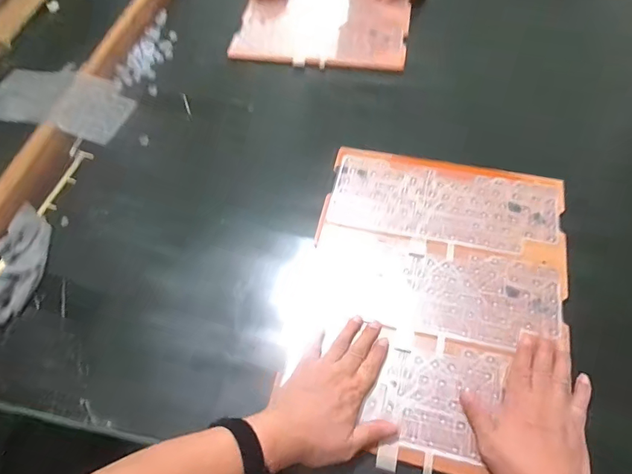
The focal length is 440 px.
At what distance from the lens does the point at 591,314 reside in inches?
42.19

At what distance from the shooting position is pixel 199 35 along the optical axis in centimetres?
80.8

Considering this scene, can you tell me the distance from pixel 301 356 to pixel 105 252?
319 mm

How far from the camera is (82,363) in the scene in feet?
1.818

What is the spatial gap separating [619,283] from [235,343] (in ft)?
3.071

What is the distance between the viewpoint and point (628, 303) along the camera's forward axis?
1.009 meters

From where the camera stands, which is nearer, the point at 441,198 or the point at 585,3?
the point at 441,198

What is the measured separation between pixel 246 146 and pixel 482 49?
2.605 feet

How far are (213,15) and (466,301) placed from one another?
693mm

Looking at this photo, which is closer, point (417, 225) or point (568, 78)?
point (417, 225)

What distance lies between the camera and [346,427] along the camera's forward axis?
1.504 ft

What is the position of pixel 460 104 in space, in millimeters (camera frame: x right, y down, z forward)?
(405, -373, 1212)

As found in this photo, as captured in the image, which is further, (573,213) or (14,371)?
(573,213)

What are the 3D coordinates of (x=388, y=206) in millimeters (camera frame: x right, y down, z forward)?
(100, -43, 604)

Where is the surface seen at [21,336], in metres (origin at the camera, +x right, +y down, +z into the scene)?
(-0.372, 0.125, 0.575)

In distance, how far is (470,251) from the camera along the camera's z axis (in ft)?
1.860

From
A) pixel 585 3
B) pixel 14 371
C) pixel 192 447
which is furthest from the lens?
pixel 585 3

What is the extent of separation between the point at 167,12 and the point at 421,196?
2.093 feet

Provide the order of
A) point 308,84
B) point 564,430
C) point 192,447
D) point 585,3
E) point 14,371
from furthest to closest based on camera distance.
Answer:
point 585,3, point 308,84, point 14,371, point 564,430, point 192,447

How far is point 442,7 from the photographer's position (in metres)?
1.112

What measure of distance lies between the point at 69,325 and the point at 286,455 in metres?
0.337

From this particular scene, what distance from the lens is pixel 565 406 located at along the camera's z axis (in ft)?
1.529

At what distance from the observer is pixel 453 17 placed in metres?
1.124
